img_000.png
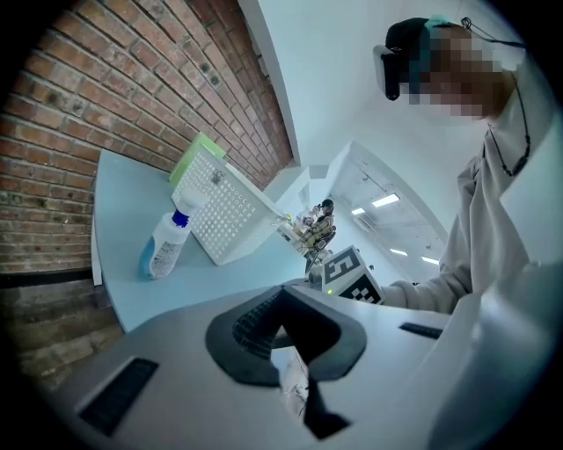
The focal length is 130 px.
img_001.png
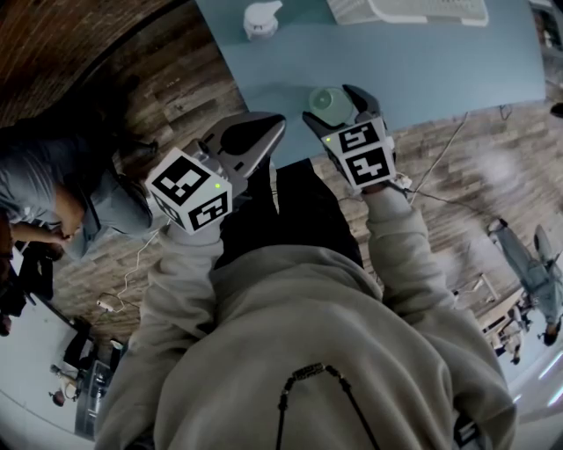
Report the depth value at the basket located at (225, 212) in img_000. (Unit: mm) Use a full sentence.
In camera coordinates, the basket located at (225, 212) in img_000 has a depth of 317 mm.
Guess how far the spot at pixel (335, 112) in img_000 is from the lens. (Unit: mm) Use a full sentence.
The camera sees the spot at pixel (335, 112) in img_000 at a depth of 960 mm.
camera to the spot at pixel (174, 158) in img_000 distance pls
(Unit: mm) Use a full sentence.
The spot at pixel (174, 158) in img_000 has a depth from the camera of 481 mm.
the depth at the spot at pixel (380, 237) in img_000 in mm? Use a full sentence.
The spot at pixel (380, 237) in img_000 lies at roughly 5295 mm from the camera.
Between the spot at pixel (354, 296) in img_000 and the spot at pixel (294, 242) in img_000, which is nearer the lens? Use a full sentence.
Comparing how far the spot at pixel (294, 242) in img_000 and the spot at pixel (354, 296) in img_000 are from the camera, the nearer is the spot at pixel (354, 296) in img_000.
